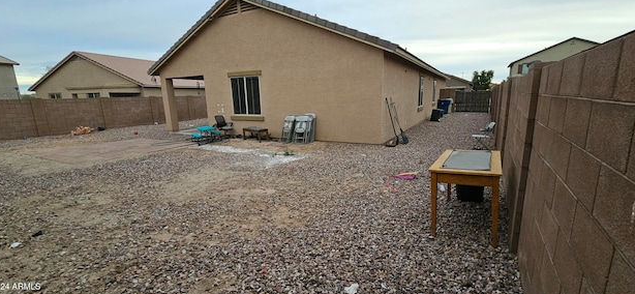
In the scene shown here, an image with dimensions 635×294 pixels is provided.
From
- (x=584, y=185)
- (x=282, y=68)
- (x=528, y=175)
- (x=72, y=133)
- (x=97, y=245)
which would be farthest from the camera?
(x=72, y=133)

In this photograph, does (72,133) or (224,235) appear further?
(72,133)

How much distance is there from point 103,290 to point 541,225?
343 cm

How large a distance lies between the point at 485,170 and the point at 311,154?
5.36 metres

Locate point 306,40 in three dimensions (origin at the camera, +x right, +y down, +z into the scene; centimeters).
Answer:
(-34, -337, 909)

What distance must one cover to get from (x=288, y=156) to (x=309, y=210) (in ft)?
12.6

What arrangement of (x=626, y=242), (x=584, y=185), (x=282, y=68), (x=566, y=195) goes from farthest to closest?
1. (x=282, y=68)
2. (x=566, y=195)
3. (x=584, y=185)
4. (x=626, y=242)

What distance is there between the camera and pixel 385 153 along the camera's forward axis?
24.8 feet

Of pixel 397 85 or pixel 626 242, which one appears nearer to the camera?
pixel 626 242

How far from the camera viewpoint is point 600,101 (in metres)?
1.17

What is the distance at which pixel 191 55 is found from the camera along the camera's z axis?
463 inches

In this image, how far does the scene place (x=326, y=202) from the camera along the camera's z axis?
4.32 metres

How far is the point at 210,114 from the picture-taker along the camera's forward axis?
11916mm

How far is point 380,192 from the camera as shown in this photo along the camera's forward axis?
465 cm

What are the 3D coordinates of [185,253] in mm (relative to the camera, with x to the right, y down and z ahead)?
(-1394, 1120, 3043)

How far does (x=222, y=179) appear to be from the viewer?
5.75m

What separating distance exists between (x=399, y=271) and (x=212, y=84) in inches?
426

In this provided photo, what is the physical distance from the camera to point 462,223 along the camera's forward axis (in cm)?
338

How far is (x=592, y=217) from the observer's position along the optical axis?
115 cm

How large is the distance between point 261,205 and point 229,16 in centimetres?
871

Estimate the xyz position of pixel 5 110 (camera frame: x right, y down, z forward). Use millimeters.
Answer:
(-12879, -1519, 11968)

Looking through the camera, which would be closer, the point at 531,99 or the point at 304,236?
the point at 531,99

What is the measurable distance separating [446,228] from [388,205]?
92cm
